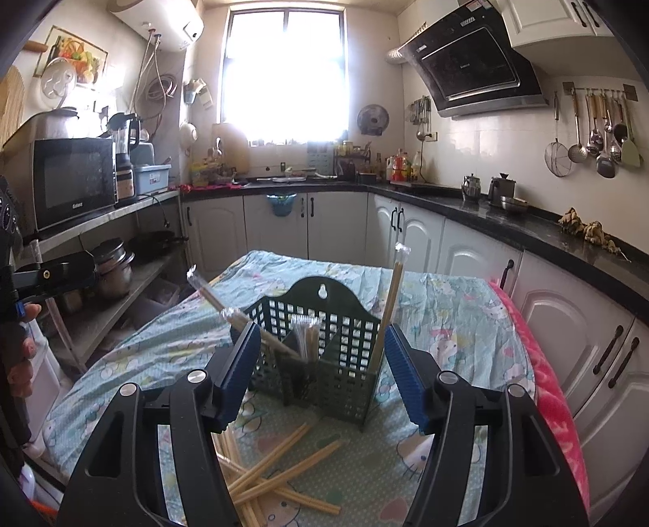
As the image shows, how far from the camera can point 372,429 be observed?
0.256 m

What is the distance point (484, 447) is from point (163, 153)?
216.7 centimetres

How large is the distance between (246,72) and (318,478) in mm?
2528

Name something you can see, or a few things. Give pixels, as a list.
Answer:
- dark green mesh utensil caddy (325, 365)
- microwave (73, 183)
- black counter (527, 227)

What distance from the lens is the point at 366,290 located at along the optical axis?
587 millimetres

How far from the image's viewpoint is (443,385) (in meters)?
0.069

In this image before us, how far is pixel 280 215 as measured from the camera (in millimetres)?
1550

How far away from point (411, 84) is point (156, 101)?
212.0 centimetres

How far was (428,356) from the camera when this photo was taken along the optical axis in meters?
0.089

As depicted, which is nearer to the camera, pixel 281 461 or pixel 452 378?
pixel 452 378

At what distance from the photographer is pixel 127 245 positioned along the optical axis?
47.55 inches

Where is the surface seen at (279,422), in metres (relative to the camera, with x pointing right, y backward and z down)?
(-0.055, -0.266, 0.197)

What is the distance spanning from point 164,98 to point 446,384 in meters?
2.002

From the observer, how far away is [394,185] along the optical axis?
1.425 meters

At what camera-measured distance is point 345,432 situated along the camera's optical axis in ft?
0.836

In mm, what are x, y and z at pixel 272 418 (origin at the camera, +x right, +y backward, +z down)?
(-64, -272, 194)

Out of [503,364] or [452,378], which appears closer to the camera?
[452,378]

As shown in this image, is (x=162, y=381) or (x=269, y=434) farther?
(x=162, y=381)
